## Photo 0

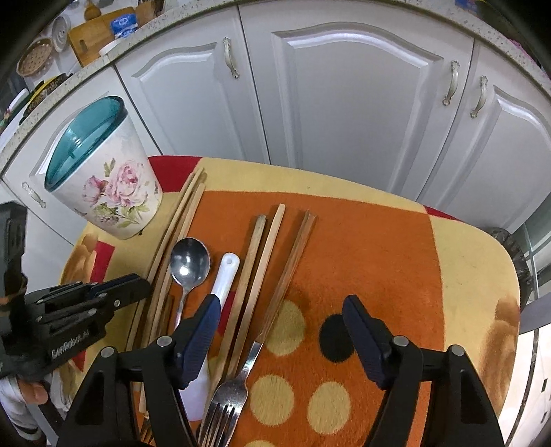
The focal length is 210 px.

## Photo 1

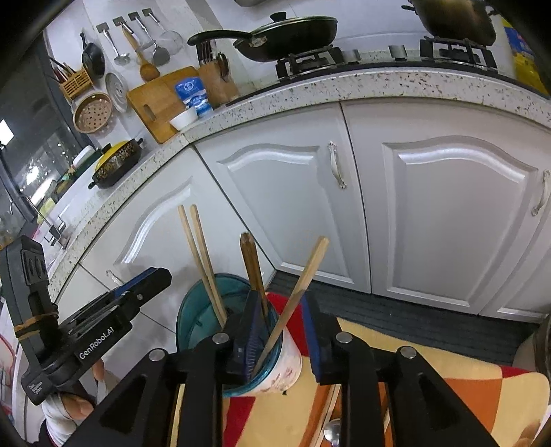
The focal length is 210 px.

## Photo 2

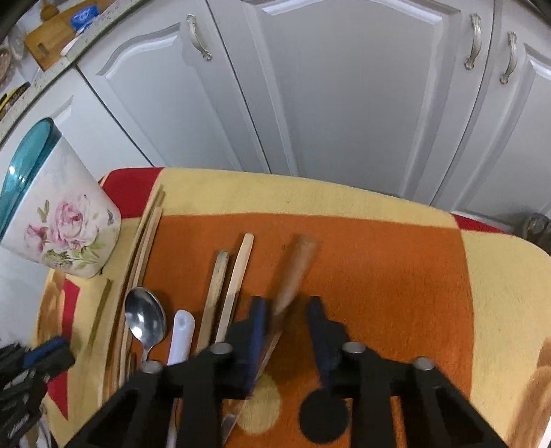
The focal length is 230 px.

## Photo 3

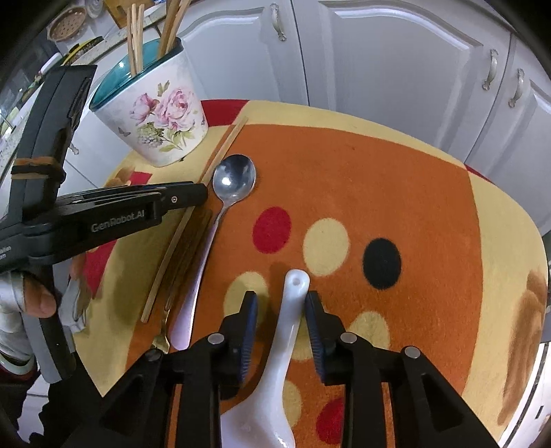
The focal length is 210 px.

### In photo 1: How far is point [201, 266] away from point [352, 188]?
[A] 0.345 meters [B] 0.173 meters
[A]

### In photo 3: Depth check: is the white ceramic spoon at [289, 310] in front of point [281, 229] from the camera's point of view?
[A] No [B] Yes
[B]

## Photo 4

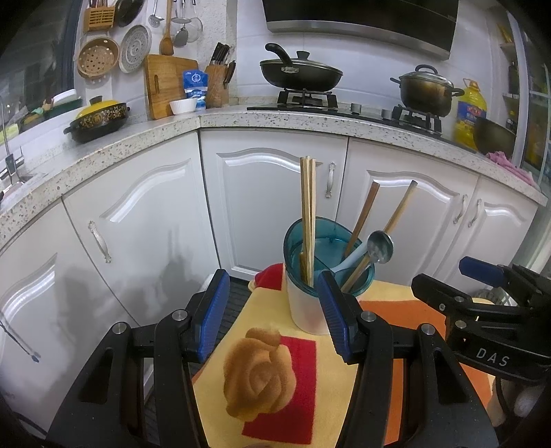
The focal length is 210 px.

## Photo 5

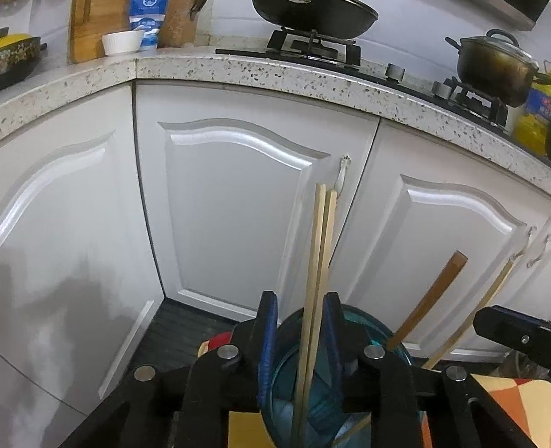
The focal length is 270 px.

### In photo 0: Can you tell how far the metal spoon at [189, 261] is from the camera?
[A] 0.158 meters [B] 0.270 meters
[A]

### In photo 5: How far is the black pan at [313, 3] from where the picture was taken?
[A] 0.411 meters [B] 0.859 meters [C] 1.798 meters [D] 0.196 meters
[A]

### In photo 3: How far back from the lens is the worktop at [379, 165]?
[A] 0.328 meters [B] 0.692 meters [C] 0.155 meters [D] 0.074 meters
[C]

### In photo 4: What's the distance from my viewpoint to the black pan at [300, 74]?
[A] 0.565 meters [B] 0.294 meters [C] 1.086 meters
[A]

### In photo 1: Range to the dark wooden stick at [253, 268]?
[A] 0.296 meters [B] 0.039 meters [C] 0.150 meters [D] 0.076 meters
[C]

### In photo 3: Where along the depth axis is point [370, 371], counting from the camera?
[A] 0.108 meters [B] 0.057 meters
[B]

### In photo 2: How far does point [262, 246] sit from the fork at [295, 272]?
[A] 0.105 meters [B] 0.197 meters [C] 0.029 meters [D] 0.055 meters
[C]

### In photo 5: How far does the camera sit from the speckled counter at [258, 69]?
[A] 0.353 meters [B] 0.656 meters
[A]

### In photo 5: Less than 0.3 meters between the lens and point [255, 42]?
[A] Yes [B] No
[B]

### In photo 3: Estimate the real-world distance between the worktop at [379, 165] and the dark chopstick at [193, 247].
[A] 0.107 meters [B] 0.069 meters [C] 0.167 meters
[C]

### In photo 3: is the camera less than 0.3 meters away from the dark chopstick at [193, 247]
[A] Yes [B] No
[A]

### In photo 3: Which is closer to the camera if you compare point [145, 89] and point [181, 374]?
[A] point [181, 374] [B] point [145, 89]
[A]

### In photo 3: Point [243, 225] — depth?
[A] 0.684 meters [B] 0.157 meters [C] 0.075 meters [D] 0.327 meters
[B]

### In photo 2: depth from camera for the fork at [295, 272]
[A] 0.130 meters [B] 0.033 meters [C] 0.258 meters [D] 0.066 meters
[A]

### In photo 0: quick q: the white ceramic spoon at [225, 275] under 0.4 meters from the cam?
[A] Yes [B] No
[A]

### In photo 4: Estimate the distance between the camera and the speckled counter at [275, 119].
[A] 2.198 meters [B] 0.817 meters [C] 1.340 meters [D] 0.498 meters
[D]

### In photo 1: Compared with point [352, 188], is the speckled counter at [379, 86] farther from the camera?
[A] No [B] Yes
[A]

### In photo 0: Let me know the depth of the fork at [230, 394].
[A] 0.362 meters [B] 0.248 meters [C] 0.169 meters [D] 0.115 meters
[D]

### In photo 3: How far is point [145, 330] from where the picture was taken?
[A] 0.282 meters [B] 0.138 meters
[B]

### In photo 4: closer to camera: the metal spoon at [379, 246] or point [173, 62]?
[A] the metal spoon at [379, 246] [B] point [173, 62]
[A]

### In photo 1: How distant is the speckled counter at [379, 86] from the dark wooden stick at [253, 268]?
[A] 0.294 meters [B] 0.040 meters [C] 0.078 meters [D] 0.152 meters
[A]

